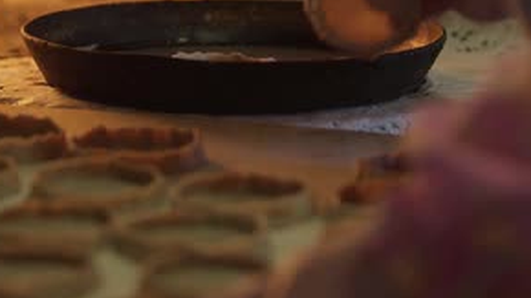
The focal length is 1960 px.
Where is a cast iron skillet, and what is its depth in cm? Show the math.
Position in the image: (213, 85)
Edge pixels: (26, 44), (425, 70)
Span in pixels = √((425 − 26)² + (70 − 44)²) = 400 px
True span ≈ 27.2 cm
Depth = focal length × true span ÷ span in pixels = 1960 × 27.2 ÷ 400 = 133.3 cm
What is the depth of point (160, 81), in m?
1.292
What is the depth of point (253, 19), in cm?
157.3
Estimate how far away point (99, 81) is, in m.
1.316
